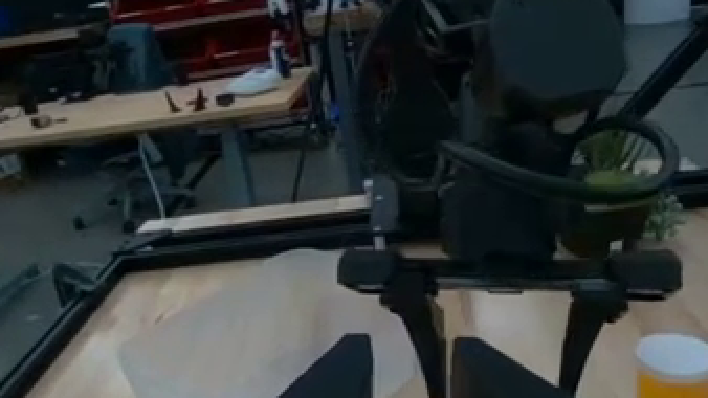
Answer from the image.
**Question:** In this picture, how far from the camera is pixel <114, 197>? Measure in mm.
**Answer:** 3574 millimetres

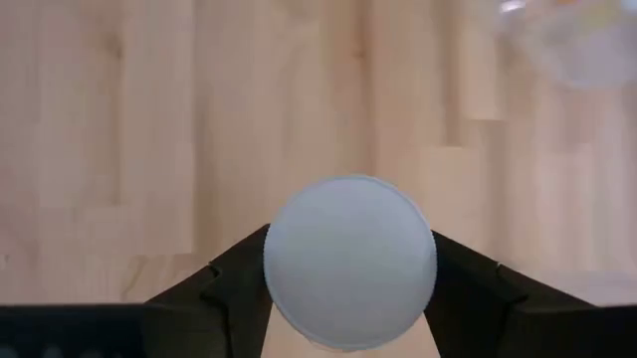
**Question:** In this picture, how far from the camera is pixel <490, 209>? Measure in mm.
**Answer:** 299 millimetres

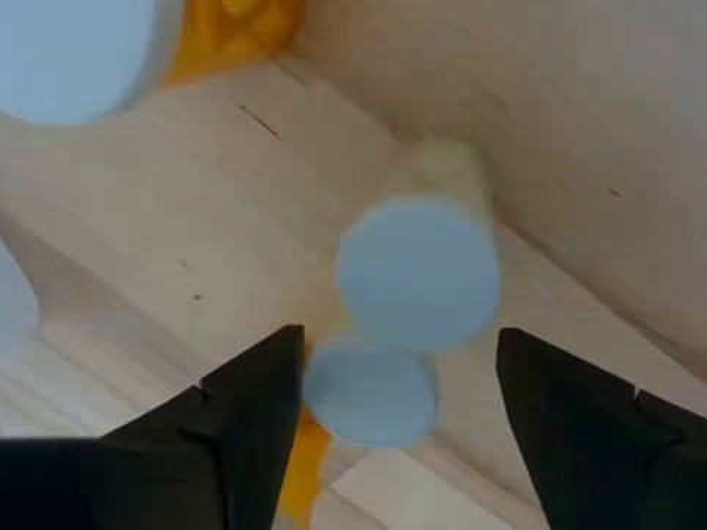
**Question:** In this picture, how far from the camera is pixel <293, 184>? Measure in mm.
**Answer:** 150 millimetres

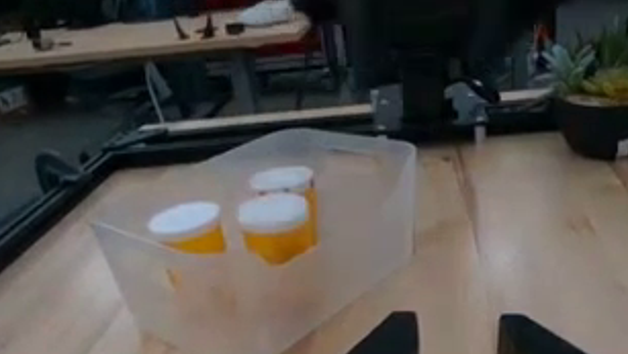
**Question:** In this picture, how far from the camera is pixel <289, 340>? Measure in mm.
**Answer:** 405 millimetres

